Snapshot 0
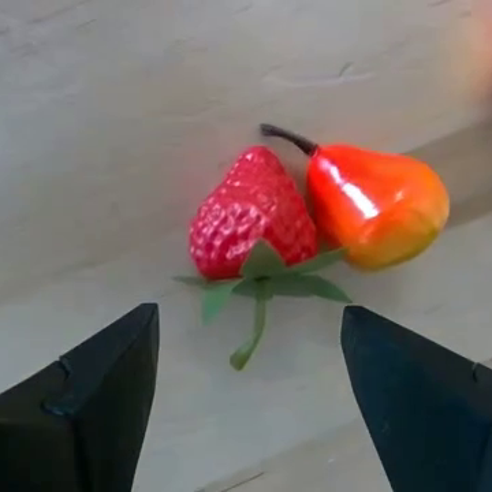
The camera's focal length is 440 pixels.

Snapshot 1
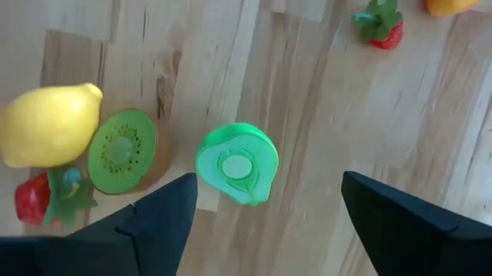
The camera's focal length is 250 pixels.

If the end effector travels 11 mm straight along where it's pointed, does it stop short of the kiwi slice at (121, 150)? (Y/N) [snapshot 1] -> Y
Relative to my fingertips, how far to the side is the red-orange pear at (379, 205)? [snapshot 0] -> Right by 30 mm
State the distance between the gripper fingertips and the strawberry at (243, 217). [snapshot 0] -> About 29 mm
